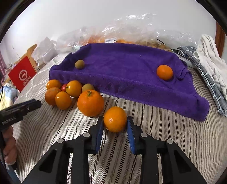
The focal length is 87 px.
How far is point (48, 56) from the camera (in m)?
0.41
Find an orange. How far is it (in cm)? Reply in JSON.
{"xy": [115, 119], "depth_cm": 10.3}
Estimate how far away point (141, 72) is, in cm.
19.7
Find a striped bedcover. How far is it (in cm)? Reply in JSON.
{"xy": [163, 127], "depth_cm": 11.5}
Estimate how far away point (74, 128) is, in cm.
12.1
